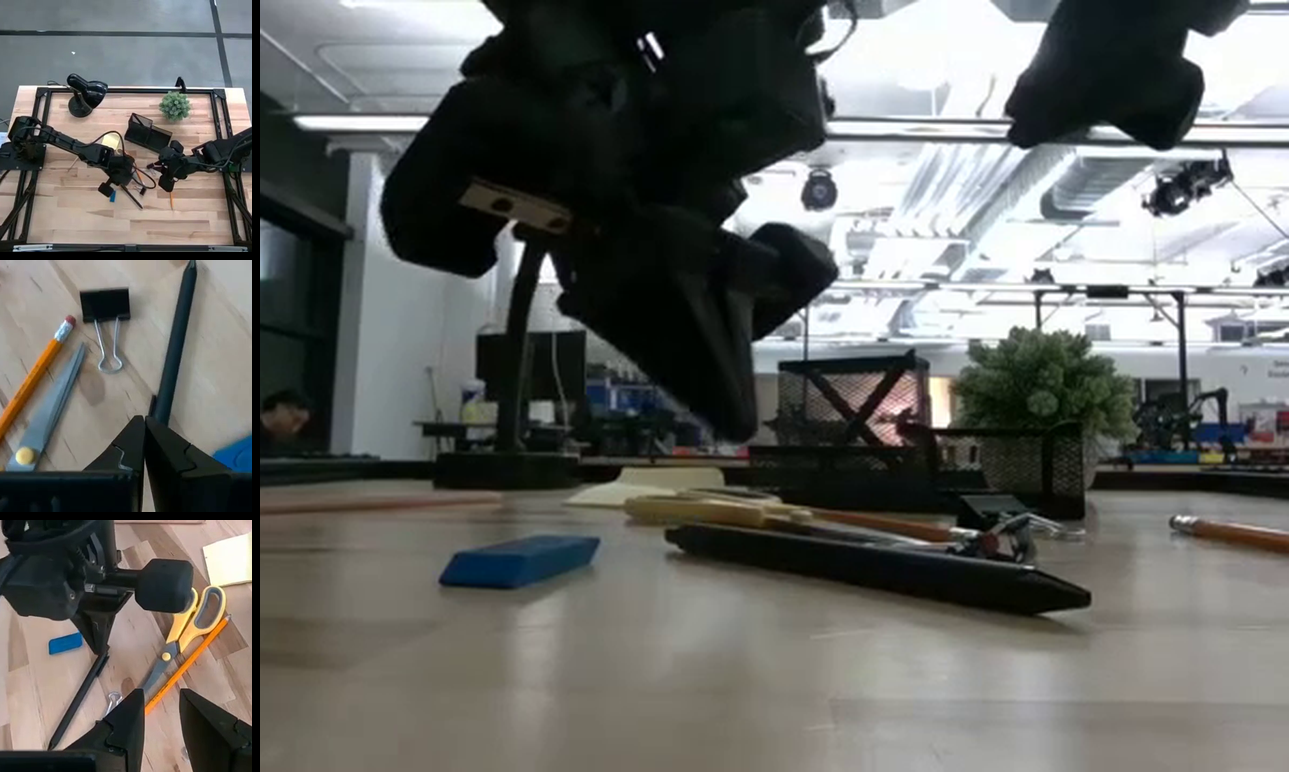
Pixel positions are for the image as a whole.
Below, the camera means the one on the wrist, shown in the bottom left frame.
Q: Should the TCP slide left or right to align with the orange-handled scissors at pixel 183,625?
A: Right.
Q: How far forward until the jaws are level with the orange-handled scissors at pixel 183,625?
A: 20.1 cm.
